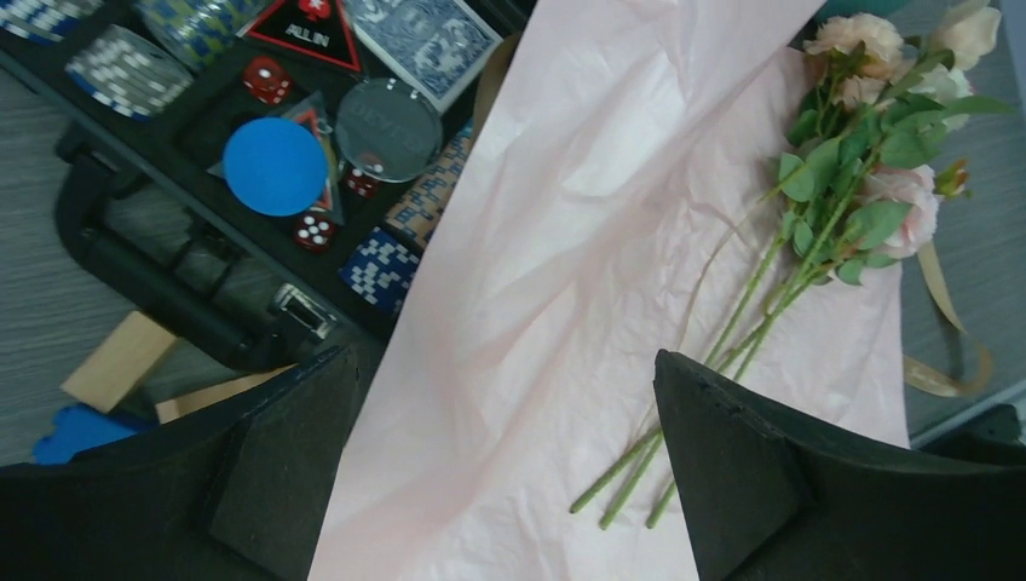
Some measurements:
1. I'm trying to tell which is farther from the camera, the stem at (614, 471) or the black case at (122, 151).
the stem
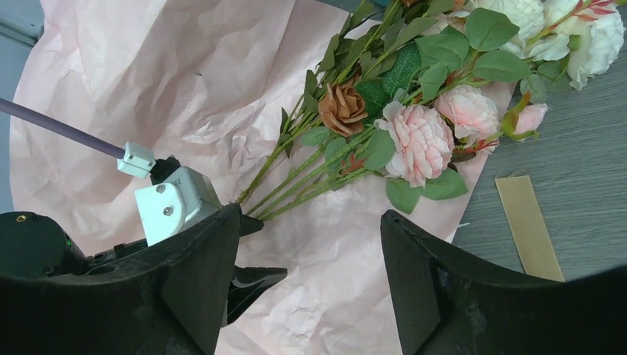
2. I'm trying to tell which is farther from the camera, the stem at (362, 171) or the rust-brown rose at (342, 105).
the stem
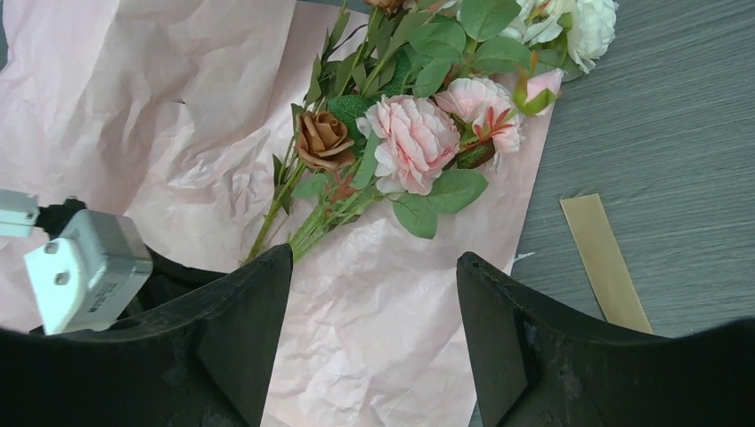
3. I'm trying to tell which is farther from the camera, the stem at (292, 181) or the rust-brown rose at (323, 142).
the stem
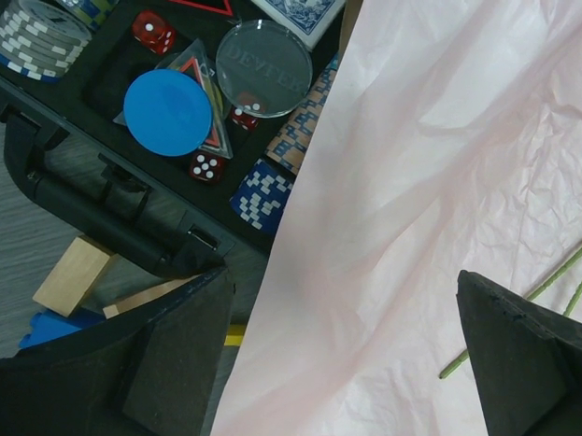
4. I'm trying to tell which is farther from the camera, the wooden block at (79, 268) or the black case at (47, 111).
the wooden block
